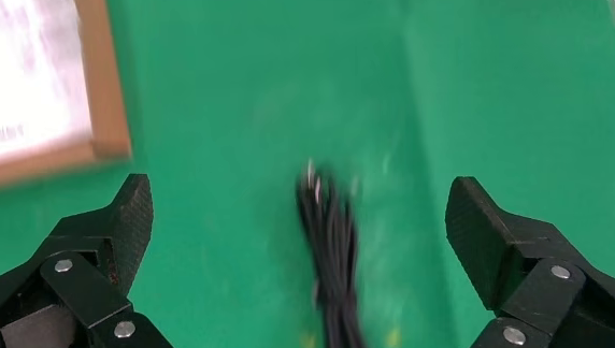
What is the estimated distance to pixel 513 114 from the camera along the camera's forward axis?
32.9 centimetres

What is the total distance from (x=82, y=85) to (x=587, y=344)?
0.396 metres

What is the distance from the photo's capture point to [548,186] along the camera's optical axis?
1.070ft

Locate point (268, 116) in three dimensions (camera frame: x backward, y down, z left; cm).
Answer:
(-36.0, -4.5, 3.1)

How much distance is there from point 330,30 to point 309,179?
0.372ft

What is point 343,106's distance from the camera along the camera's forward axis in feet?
1.146

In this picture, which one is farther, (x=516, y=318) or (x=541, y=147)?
(x=541, y=147)

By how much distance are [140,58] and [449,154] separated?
0.256 metres

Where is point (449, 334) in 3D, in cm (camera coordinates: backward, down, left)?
(-34.1, 11.4, -10.0)

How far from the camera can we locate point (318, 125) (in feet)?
1.159

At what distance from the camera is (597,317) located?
0.108 meters

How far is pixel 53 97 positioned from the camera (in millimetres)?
393

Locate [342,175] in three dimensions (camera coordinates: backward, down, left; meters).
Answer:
(-0.351, 0.001, -0.025)

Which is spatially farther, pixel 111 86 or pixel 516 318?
pixel 111 86

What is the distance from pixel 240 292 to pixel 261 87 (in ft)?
0.531

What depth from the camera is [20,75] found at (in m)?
0.399

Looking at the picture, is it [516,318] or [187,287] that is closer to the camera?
[516,318]

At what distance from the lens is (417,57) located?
0.339m

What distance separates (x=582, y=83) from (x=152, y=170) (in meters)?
0.321

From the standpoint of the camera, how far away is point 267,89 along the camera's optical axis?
14.16 inches

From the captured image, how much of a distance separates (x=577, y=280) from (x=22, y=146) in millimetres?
435
